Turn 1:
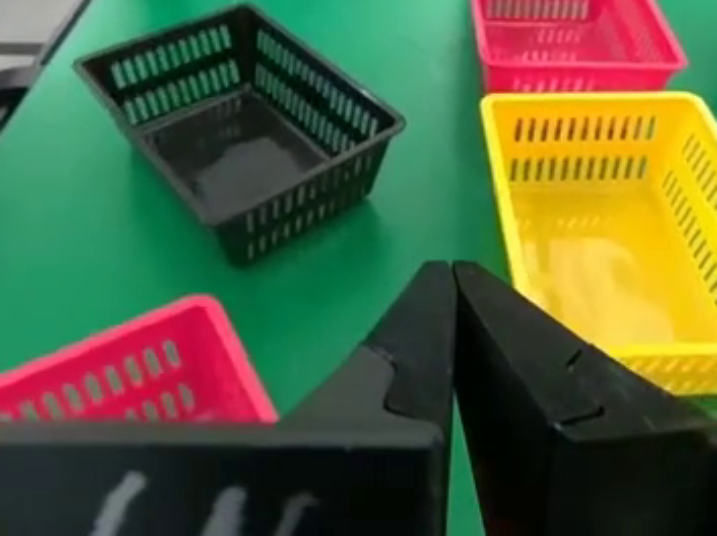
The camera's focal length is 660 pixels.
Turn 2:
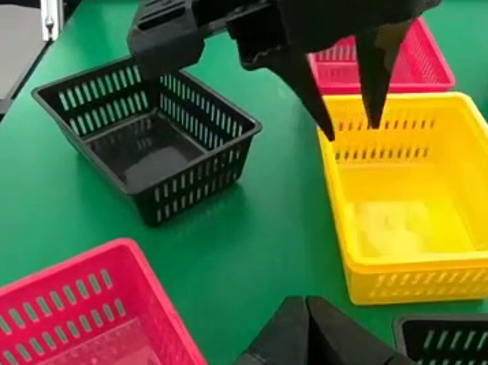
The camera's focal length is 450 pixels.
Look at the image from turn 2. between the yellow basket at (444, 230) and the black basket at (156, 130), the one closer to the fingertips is the yellow basket.
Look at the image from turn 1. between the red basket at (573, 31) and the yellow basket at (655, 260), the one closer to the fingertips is the yellow basket.
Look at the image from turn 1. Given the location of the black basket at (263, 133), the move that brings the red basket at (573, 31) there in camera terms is 20 cm to the left, 8 cm down and 8 cm back.
